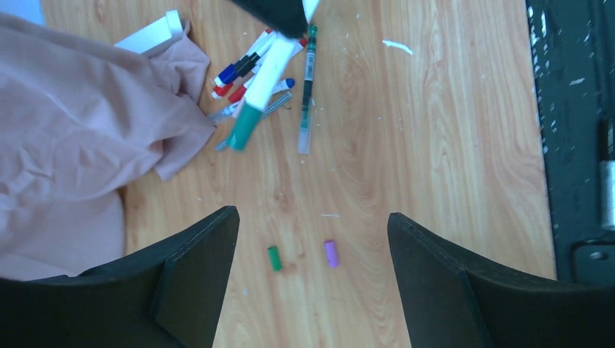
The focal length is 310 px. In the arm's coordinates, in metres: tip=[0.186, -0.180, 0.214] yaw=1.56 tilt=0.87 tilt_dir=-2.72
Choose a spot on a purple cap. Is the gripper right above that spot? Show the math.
Purple cap: at (329, 243)
Going straight down, the gripper lands at: (398, 177)
Offset right in the image ≈ -0.074 m
Offset up in the image ≈ -0.080 m
Image right, in the arm's axes = (cos(yaw), sin(yaw)) = (cos(1.56), sin(1.56)) = (0.011, 1.000)
Image up, in the arm's axes = (-sin(yaw), cos(yaw)) = (-1.000, 0.011)
Move = offset right · image right + offset up · image up = -0.074 · (0.011, 1.000) + (-0.080) · (-1.000, 0.011) = (0.079, -0.075) m
New position = tip + move = (0.186, -0.180) + (0.079, -0.075) = (0.265, -0.255) m
Distance to move = √(0.079² + (-0.075)²) = 0.109 m
Lined up (within 0.02 m)? 0.109 ≥ 0.02, so no
